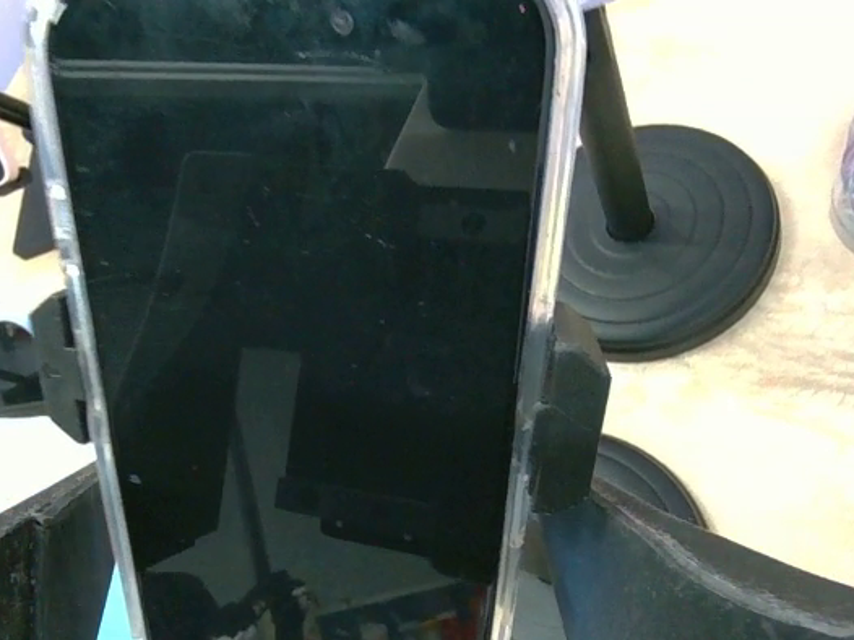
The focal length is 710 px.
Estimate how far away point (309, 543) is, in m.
0.12
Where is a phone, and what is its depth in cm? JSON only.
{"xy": [307, 153], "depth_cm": 9.5}
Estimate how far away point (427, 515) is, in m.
0.12
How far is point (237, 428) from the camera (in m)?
0.12
